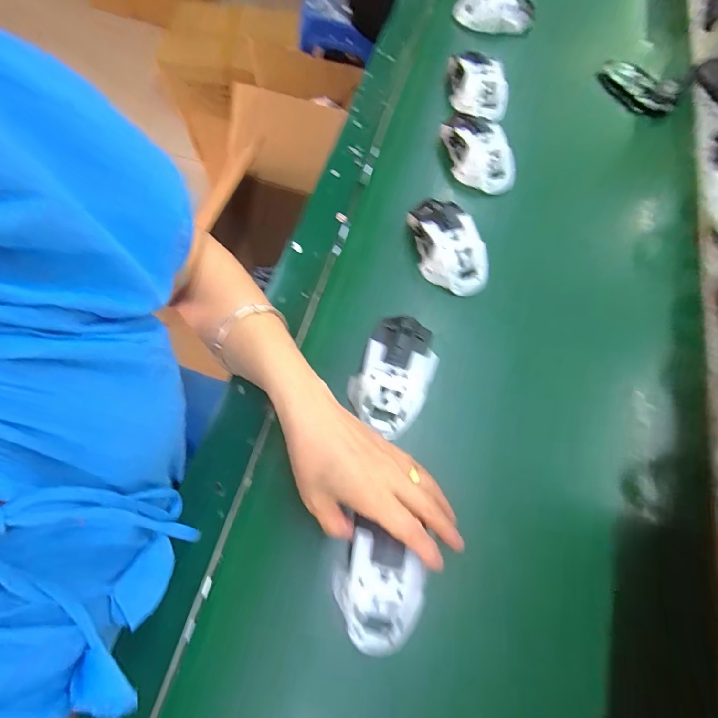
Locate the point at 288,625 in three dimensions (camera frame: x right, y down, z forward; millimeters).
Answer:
(-86, 322, 459)

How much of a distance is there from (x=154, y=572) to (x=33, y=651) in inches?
2.59

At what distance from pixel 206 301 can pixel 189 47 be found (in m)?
1.566

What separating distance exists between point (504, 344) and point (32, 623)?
63.5cm

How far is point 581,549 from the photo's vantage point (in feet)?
1.364

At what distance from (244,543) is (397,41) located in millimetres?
727

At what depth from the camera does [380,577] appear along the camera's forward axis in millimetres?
272

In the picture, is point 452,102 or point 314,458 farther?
point 452,102

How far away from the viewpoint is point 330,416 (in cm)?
27.6

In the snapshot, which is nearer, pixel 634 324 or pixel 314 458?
pixel 314 458

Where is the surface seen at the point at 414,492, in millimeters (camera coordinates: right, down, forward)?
(41, 98, 278)

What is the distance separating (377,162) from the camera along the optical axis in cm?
46.6

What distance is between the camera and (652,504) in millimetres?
394

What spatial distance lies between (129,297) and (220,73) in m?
1.473

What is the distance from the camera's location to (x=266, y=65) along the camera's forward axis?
114.3 cm

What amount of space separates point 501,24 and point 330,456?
64.5 centimetres

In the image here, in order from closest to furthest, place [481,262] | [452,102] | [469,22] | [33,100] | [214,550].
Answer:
[33,100]
[214,550]
[481,262]
[452,102]
[469,22]

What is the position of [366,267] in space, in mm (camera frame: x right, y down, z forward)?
(8, -99, 406)

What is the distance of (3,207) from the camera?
150mm

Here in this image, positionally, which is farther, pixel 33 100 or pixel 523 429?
pixel 523 429

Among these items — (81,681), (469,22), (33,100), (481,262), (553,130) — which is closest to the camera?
(33,100)

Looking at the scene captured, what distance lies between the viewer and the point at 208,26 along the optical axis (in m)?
1.275

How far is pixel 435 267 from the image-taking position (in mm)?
394
